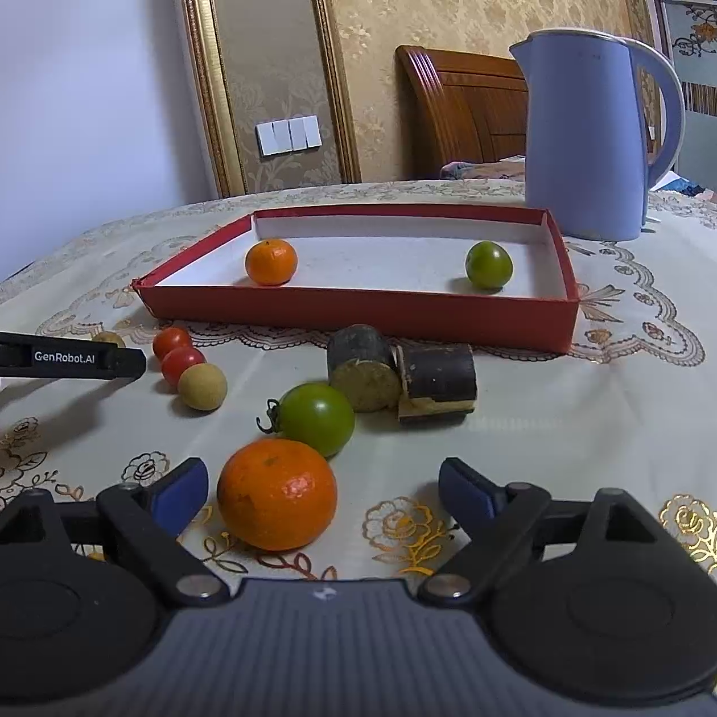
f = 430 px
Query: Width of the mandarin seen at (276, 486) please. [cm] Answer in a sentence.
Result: The width across the mandarin seen at (276, 486) works out to 4.2 cm.
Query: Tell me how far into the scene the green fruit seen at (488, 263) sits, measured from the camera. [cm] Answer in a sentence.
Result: The distance from the camera to the green fruit seen at (488, 263) is 26.9 cm.
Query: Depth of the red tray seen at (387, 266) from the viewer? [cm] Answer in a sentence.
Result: The estimated depth of the red tray seen at (387, 266) from the camera is 34.5 cm.
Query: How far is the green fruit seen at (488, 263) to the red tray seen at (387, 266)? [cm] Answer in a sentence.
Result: The red tray seen at (387, 266) lies at a distance from the green fruit seen at (488, 263) of about 9.8 cm.
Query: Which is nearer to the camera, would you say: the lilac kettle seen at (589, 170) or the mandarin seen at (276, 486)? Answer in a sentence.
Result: Of the mandarin seen at (276, 486) and the lilac kettle seen at (589, 170), the one nearer the lens is the mandarin.
